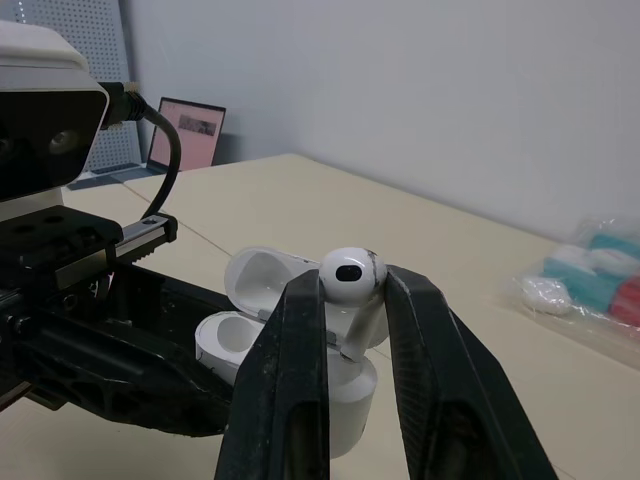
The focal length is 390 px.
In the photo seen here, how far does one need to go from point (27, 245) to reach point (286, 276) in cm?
7.5

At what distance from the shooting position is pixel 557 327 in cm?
37.8

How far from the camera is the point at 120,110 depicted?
14.1 centimetres

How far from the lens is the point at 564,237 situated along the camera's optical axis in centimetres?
56.6

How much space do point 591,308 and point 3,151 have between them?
459mm

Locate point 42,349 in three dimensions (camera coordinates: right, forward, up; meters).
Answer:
(-0.072, 0.100, -0.027)

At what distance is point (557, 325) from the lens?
37.8 centimetres

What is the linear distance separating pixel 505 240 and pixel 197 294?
20.76 inches

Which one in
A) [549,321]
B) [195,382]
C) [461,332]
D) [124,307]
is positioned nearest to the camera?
[461,332]

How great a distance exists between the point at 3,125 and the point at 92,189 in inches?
23.76

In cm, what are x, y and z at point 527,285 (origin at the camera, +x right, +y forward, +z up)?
(21.3, 40.4, -4.4)

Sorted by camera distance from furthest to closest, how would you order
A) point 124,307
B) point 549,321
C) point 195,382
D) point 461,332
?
1. point 549,321
2. point 124,307
3. point 195,382
4. point 461,332

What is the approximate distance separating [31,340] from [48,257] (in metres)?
0.023

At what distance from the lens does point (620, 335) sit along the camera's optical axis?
0.366 m

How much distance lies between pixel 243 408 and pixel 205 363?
0.046 metres

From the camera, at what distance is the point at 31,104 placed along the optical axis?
0.324ft

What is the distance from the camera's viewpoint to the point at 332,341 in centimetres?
10.0

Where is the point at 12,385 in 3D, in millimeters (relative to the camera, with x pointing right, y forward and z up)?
(-93, 116, -43)

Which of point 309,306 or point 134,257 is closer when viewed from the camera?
point 309,306

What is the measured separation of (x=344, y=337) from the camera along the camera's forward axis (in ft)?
0.329

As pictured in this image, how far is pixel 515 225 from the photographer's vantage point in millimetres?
620

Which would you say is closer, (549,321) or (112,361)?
(112,361)

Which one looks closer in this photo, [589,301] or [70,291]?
[70,291]
